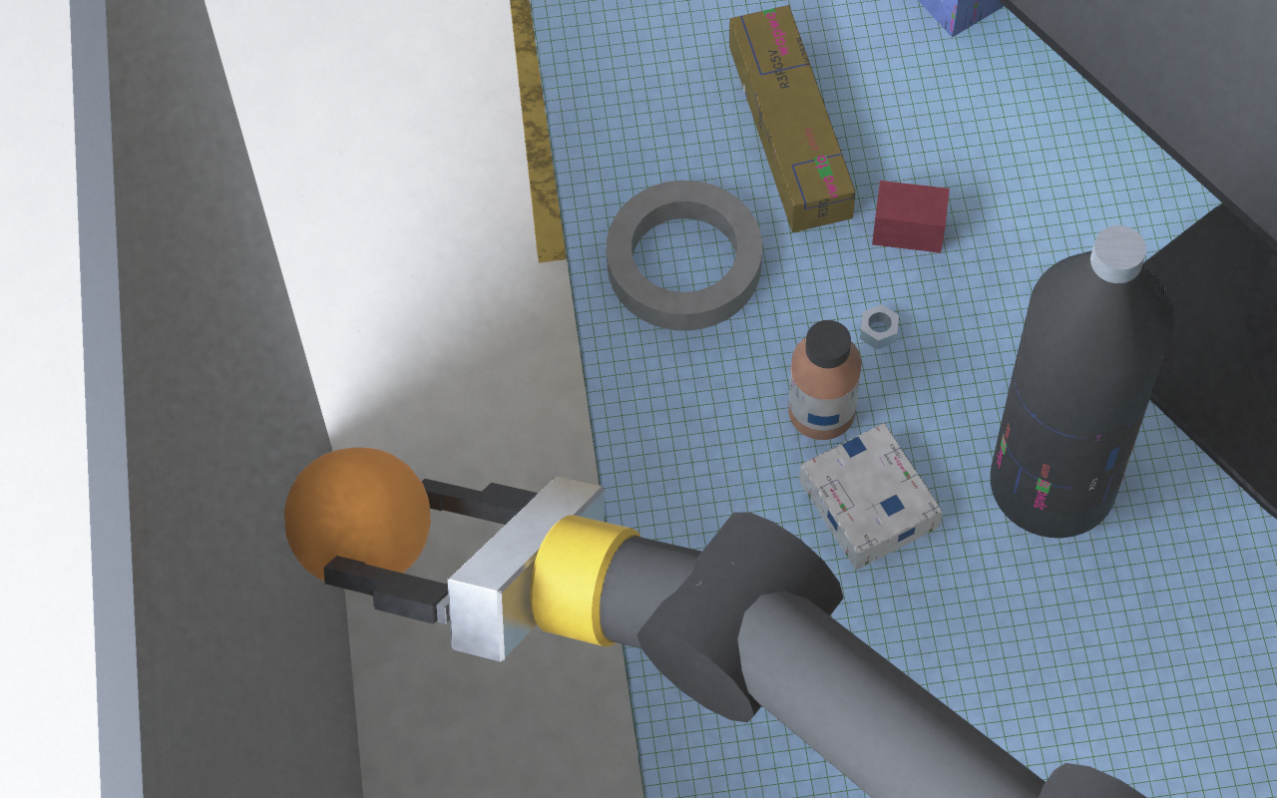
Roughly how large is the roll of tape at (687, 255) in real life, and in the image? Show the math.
Actual size: about 11.0 cm
Edge pixels: (607, 255), (761, 255)
Apparent size = 761 - 607 = 154 px
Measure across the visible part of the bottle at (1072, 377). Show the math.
Actual size: about 8.5 cm
Edge pixels: (1016, 358), (1147, 402)
Apparent size = sqrt((1147 - 1016)^2 + (402 - 358)^2) = 138 px
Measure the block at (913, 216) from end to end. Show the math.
Actual size: about 4.9 cm
Edge pixels: (876, 212), (945, 220)
Apparent size = sqrt((945 - 876)^2 + (220 - 212)^2) = 69 px
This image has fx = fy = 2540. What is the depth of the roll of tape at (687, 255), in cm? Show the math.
Depth = focal length * actual size / apparent size = 2540 * 11.0 / 154 = 181.4 cm
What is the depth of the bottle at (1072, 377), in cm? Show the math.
Depth = focal length * actual size / apparent size = 2540 * 8.5 / 138 = 156.4 cm
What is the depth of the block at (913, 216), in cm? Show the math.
Depth = focal length * actual size / apparent size = 2540 * 4.9 / 69 = 180.4 cm
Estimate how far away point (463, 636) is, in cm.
137.8
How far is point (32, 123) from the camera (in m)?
2.832
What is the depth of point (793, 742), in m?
1.669
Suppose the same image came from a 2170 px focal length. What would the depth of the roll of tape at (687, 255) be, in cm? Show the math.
Depth = focal length * actual size / apparent size = 2170 * 11.0 / 154 = 155.0 cm
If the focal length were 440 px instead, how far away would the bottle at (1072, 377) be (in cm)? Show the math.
Depth = focal length * actual size / apparent size = 440 * 8.5 / 138 = 27.1 cm
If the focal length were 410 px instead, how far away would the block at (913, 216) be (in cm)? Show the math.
Depth = focal length * actual size / apparent size = 410 * 4.9 / 69 = 29.1 cm
